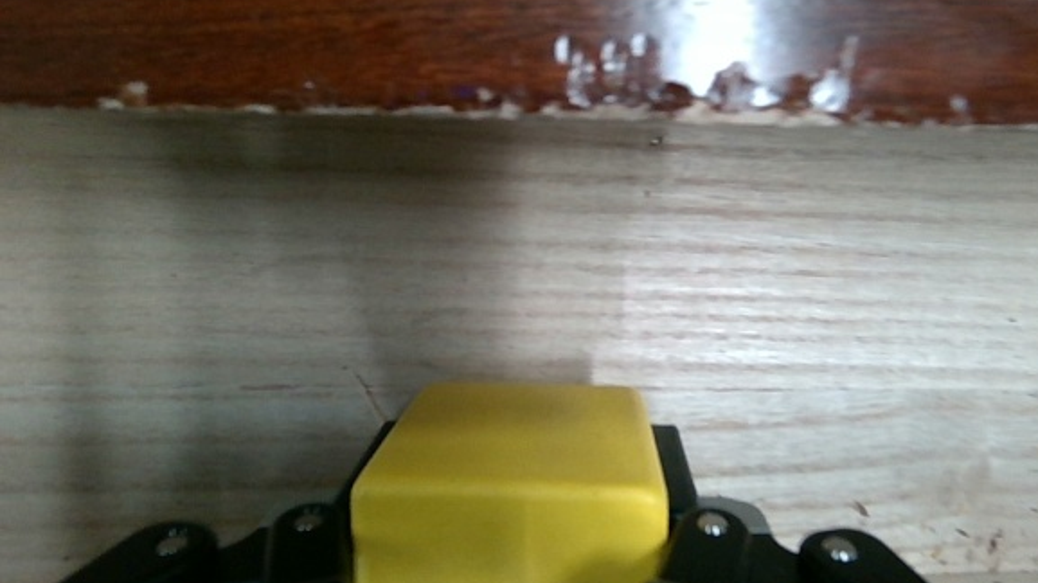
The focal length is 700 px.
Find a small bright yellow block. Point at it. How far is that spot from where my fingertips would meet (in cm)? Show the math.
Where the fingertips would meet: pixel (534, 463), depth ≈ 16.4 cm
Small bright yellow block: pixel (510, 504), depth ≈ 11.0 cm
Ahead = object depth − fingertip depth = 11.0 − 16.4 = -5.4 cm
Right of the fingertips ≈ 0.0 cm
Down from the fingertips ≈ -1.3 cm
Total distance = √(ahead² + right² + down²) = √((-5.4)² + 0.0² + (-1.3)²) = 5.6 cm
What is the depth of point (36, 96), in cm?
8.5
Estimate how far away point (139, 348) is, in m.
0.174
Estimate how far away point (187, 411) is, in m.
0.176
